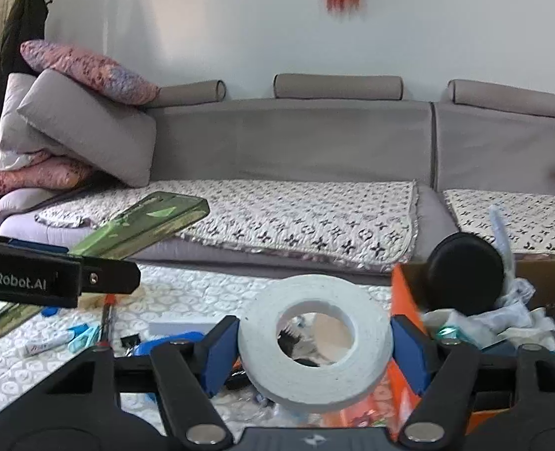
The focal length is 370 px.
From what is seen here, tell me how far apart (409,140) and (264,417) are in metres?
1.07

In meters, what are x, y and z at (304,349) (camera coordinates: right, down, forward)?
(0.019, 0.096, 0.277)

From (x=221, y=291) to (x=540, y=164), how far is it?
1164 mm

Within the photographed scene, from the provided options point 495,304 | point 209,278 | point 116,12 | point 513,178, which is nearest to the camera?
point 495,304

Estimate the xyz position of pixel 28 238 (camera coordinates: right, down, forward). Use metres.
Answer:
(-0.694, 0.027, 0.857)

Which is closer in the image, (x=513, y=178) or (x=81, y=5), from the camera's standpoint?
(x=513, y=178)

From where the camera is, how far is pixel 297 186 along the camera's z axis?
1063mm

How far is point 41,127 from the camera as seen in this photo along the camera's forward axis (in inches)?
35.22

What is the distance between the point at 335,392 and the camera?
0.09 metres

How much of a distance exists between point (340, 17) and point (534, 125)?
0.76 meters

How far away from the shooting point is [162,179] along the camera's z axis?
4.390 feet

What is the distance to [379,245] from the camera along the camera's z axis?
643 millimetres

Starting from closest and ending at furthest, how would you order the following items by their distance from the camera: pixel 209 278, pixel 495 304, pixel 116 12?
1. pixel 495 304
2. pixel 209 278
3. pixel 116 12

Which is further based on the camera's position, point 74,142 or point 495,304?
point 74,142

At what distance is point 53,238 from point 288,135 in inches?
31.22

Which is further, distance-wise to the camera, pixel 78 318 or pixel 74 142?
pixel 74 142

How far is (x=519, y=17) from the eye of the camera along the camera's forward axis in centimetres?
95.4

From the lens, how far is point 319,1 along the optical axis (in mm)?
1121

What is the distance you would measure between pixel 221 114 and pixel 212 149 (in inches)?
4.96

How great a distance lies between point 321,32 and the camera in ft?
3.78

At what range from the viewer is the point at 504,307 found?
0.677 ft

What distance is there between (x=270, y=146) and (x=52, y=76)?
0.78m

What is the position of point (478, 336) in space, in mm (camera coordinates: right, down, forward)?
(113, 63, 180)
